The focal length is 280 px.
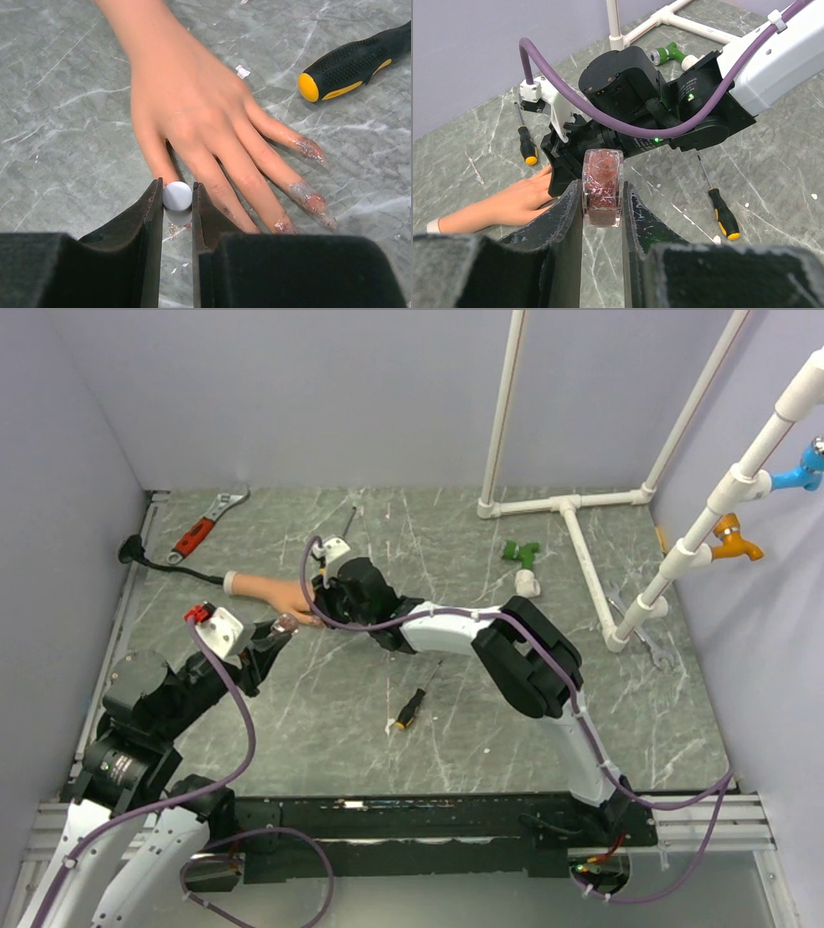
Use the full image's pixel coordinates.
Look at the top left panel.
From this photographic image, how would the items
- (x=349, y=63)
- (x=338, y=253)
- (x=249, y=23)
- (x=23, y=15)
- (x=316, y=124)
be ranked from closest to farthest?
(x=338, y=253)
(x=349, y=63)
(x=316, y=124)
(x=249, y=23)
(x=23, y=15)

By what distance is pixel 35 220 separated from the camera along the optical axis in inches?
8.34

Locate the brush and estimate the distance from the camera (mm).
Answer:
(177, 196), 134 mm

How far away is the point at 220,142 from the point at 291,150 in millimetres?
49

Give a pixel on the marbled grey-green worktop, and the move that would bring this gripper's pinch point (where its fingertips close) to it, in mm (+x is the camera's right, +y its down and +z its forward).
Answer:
[9, 128], offset (-160, -40, 87)

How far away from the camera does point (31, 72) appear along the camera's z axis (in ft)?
0.814

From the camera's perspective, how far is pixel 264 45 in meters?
0.224

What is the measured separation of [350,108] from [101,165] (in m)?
0.191

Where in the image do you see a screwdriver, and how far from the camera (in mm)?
(362,58), 182 mm

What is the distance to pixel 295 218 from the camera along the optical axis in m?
0.189

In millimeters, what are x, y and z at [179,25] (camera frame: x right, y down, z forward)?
(-19, -93, 199)

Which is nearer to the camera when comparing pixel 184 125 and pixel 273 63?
pixel 184 125

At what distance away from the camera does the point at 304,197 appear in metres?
0.175

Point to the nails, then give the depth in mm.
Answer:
[311, 149], 182 mm

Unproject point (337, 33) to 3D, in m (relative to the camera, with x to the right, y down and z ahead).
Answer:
(0.102, -0.093, 0.219)

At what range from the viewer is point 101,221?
0.205 metres

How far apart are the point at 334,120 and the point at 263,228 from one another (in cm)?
9.2

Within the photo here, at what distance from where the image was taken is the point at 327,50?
21.6cm

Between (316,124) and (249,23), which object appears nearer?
(316,124)

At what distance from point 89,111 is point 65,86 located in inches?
1.42

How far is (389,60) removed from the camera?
19.1cm
